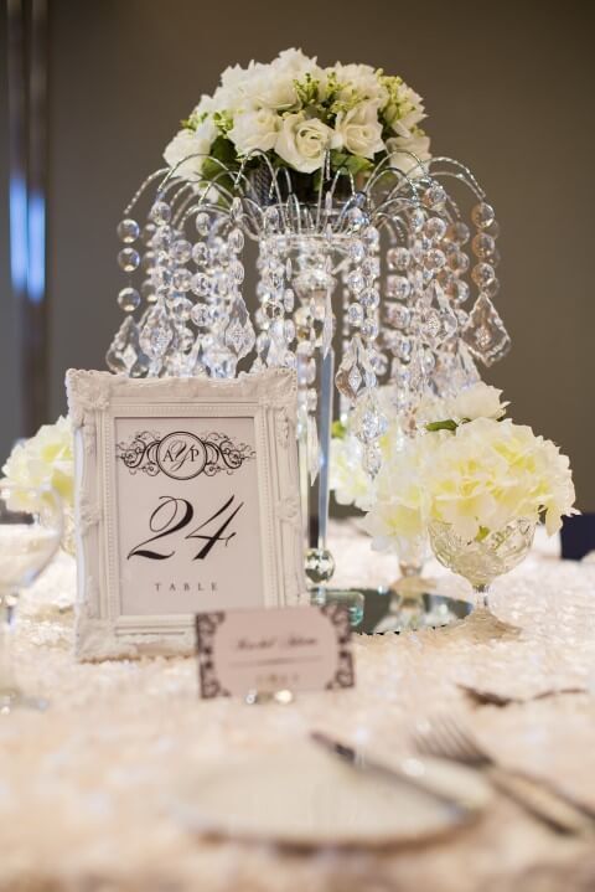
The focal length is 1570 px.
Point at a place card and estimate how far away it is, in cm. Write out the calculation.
Location: (274, 650)
Opposite edges: (198, 655), (350, 645)
Apparent size = sqrt((350 - 198)^2 + (655 - 645)^2) = 152 px
Actual size ≈ 10.1 cm
Distance = focal length * actual size / apparent size = 1570 * 10.1 / 152 = 104.3 cm
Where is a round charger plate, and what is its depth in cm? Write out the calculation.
Location: (322, 802)
Opposite edges: (176, 799), (486, 804)
Apparent size = sqrt((486 - 176)^2 + (804 - 799)^2) = 310 px
Actual size ≈ 17.4 cm
Distance = focal length * actual size / apparent size = 1570 * 17.4 / 310 = 88.1 cm
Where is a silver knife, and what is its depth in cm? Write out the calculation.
Location: (392, 772)
Opposite edges: (310, 733), (471, 809)
Apparent size = sqrt((471 - 310)^2 + (809 - 733)^2) = 178 px
Actual size ≈ 10.4 cm
Distance = focal length * actual size / apparent size = 1570 * 10.4 / 178 = 91.7 cm
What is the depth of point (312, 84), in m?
1.41
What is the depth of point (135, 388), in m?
1.29
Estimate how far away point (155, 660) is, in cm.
118.1
